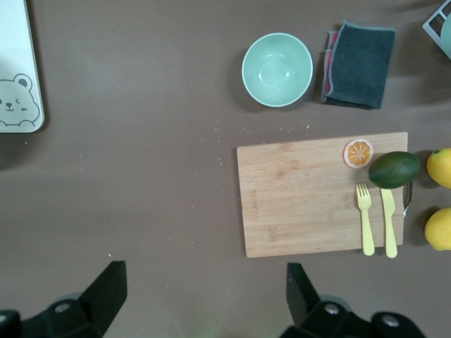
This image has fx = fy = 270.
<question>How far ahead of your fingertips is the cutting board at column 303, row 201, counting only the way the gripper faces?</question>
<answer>38.0cm.</answer>
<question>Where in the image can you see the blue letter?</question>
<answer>I'd need a view that shows the blue letter, and this one doesn't.</answer>
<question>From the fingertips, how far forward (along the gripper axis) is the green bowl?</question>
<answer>Close to 35.6cm.</answer>
